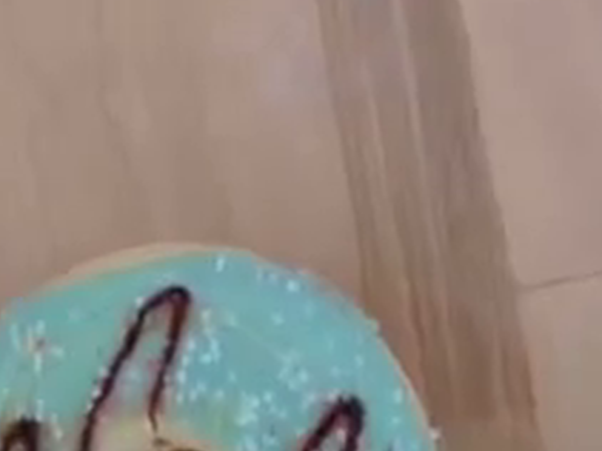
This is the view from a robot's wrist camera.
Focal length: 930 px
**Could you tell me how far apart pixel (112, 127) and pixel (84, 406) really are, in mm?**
57 mm

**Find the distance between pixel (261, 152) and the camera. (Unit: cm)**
16.9 cm

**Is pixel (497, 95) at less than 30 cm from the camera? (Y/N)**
Y

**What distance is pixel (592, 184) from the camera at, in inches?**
6.5 in

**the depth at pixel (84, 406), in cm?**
13.7 cm

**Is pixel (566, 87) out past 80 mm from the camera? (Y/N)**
Y

